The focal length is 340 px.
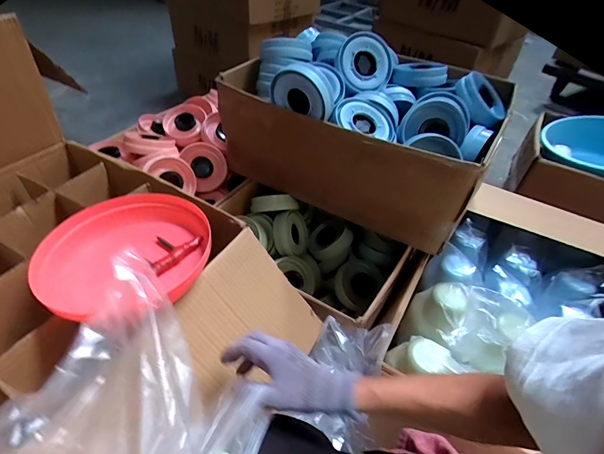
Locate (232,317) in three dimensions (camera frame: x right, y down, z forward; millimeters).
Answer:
(-106, 138, 512)

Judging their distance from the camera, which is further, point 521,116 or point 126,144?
point 521,116

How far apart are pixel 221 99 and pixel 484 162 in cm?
59.8

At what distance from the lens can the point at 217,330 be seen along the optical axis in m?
0.489

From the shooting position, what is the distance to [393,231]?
0.778 metres

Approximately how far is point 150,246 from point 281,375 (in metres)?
0.300

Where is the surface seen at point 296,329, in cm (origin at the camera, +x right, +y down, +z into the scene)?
(-1.0, 17.8, 58.5)

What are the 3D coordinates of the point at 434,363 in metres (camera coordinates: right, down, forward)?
(0.241, 0.248, 0.612)

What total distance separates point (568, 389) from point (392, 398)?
0.545 feet

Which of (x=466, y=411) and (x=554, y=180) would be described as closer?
(x=466, y=411)

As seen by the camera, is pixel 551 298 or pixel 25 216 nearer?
pixel 25 216

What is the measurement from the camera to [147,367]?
0.327 m

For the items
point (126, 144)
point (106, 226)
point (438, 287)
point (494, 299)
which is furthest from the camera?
point (126, 144)

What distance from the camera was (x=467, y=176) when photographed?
59.8cm

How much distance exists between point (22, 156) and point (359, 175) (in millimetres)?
709

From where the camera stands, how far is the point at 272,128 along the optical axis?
0.765 metres

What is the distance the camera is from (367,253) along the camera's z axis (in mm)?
949

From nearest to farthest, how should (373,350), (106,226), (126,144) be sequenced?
(106,226) → (373,350) → (126,144)

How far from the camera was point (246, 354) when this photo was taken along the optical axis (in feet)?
1.295

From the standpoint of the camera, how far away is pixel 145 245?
1.755ft

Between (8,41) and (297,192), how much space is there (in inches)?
24.64

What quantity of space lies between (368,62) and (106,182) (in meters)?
0.669

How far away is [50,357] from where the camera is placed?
1.421ft
